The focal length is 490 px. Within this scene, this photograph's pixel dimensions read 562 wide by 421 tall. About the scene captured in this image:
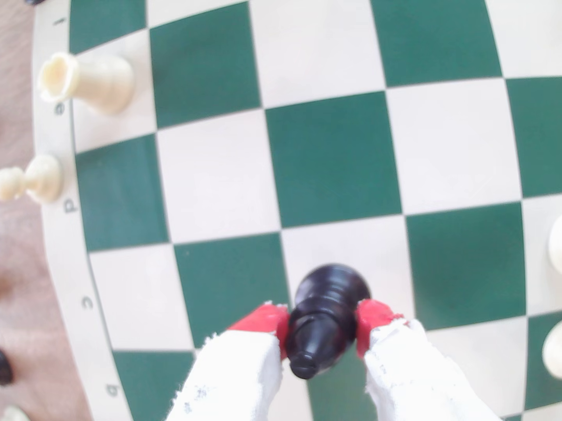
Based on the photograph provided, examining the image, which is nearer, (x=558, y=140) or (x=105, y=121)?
(x=558, y=140)

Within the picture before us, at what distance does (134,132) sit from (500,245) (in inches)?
4.82

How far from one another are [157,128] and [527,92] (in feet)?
0.384

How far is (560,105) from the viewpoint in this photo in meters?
0.122

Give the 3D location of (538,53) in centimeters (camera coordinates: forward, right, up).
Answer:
(12.1, 7.8, 4.9)

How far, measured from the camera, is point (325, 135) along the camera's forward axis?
0.139 metres

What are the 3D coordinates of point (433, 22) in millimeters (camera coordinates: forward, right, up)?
(128, 45, 57)

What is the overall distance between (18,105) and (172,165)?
0.082 metres

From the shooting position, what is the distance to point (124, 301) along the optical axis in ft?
0.530

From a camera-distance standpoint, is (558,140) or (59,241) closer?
(558,140)

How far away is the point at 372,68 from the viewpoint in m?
0.134

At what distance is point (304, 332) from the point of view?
0.103 metres

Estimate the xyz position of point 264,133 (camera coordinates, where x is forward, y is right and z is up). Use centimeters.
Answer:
(14.3, -0.5, 2.3)

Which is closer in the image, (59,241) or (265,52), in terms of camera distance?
(265,52)

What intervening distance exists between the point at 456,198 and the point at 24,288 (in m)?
0.171

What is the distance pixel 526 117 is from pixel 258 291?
0.099 metres

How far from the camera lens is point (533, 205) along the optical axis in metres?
0.127

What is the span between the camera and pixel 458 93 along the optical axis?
129mm

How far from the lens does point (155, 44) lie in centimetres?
14.8

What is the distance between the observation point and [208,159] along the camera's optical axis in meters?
0.148

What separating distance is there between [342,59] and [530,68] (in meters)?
0.058
